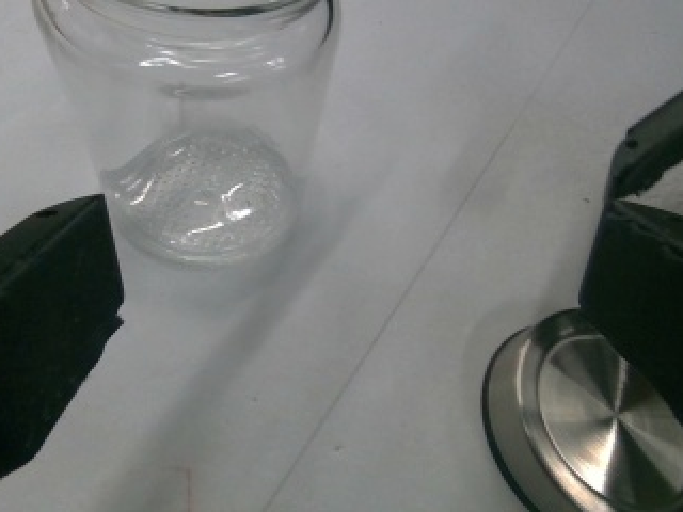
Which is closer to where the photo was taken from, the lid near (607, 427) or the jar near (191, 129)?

the lid

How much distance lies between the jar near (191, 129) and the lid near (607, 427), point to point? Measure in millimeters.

188 millimetres

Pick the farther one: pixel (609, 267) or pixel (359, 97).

pixel (359, 97)

